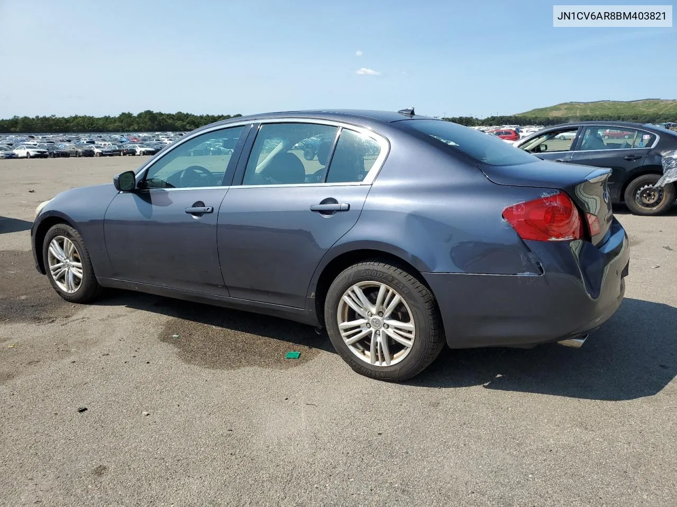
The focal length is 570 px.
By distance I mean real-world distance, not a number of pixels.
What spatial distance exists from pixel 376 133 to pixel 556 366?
193 centimetres

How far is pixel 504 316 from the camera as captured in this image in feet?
10.3

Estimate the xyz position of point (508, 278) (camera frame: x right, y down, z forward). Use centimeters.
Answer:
(92, 14, 308)

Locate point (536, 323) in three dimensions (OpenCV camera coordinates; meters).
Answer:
(1.09, 0.39, 3.11)

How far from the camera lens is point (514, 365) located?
377cm

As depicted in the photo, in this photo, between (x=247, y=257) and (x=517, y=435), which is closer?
(x=517, y=435)

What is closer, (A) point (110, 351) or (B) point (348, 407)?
(B) point (348, 407)

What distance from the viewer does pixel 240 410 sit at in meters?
3.27

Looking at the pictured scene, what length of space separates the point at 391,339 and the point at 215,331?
1670mm

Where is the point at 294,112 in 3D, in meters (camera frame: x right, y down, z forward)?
(-0.32, -1.04, 4.16)

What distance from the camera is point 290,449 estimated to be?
2859 millimetres

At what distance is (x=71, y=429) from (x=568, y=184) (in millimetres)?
3053

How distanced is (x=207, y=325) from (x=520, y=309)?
2654mm

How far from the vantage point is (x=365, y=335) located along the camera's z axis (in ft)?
11.8

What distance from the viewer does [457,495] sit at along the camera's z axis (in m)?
2.46

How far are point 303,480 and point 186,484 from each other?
535mm

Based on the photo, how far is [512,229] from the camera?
305 cm

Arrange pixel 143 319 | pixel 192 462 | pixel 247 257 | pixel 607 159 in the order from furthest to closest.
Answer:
pixel 607 159 → pixel 143 319 → pixel 247 257 → pixel 192 462

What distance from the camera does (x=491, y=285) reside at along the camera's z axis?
312cm

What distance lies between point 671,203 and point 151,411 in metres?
9.30

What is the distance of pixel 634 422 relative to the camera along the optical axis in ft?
9.79

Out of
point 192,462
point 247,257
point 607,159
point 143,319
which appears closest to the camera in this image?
point 192,462
